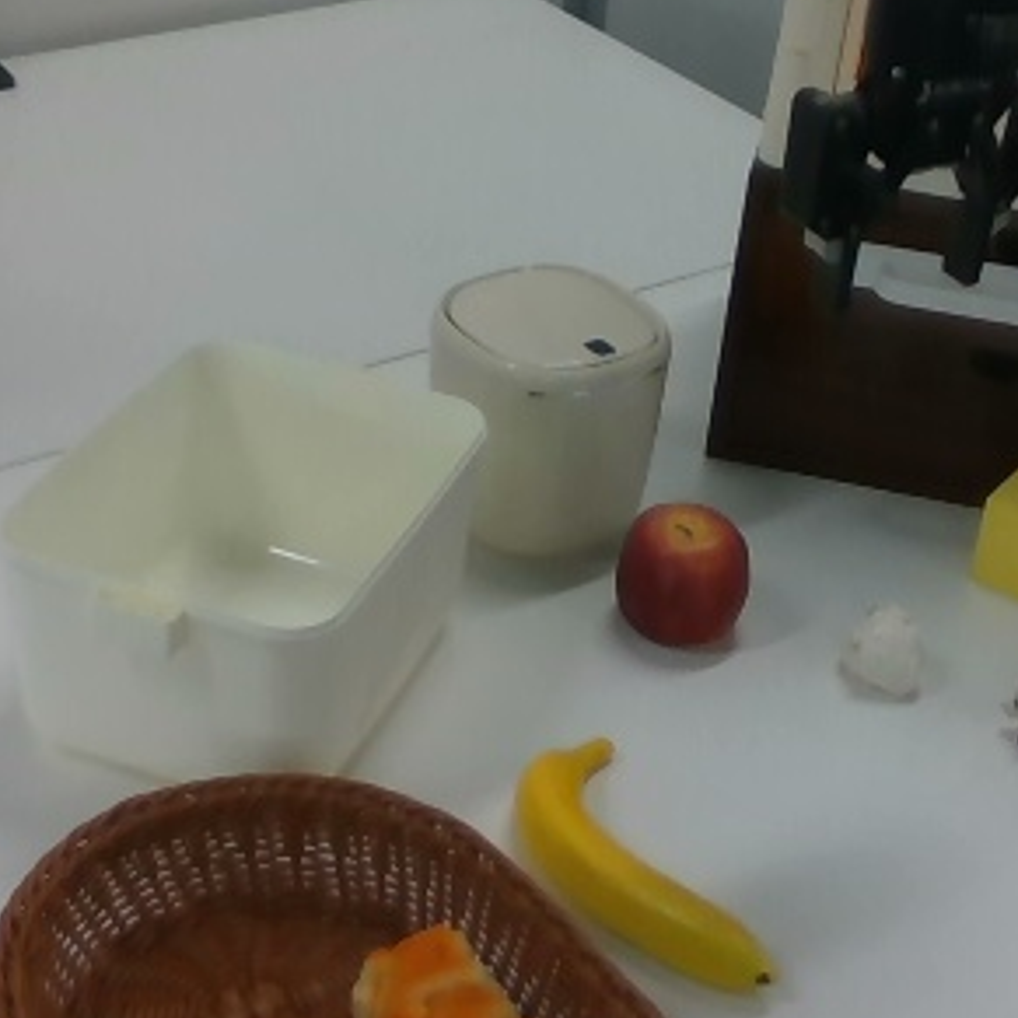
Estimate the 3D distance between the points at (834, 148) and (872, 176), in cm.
3.0
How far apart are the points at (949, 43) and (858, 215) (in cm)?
8.9
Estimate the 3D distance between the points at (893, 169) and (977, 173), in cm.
5.8
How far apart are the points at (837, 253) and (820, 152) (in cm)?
6.1
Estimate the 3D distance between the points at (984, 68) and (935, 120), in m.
0.035
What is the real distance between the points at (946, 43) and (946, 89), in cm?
3.9
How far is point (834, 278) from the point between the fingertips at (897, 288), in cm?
4.7
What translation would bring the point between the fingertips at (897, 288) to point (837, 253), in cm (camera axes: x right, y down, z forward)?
-3.4, -1.2, -3.9
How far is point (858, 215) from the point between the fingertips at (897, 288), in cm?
6.5
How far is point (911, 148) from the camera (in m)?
0.948
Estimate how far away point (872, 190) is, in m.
0.952
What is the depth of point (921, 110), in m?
0.947
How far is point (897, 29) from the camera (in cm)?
92.0
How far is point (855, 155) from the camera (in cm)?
97.3
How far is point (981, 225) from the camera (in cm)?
100.9
